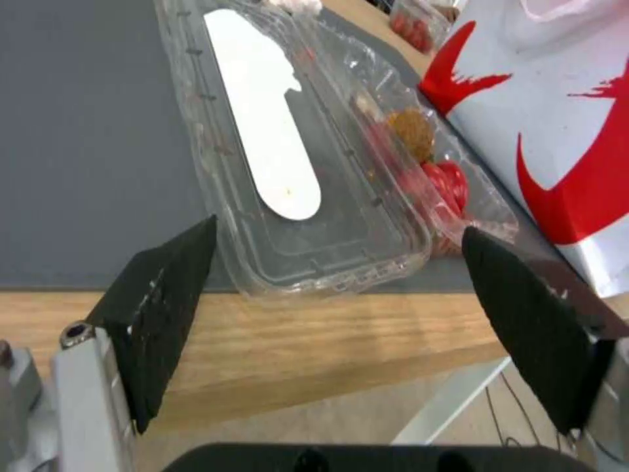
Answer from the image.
Camera-wise, the spot at 144,317 or the spot at 242,267, which is closer? The spot at 144,317.
Calculate the distance from the spot at 561,223 to the spot at 144,317. (Unit: millimetres) 356 mm.
How far away from the viewer does the spot at 170,104 sit in millimetres? 163 mm.
how far away is the spot at 216,406 from the camera in this shot
(Unit: millimetres) 108 mm.
Tell me the distance between the camera and the spot at 253,201. (Unit: millimetres) 153 mm.
Along the camera's viewing axis, how much farther is the spot at 561,223 than the spot at 288,315 in millimetres? 172 mm.
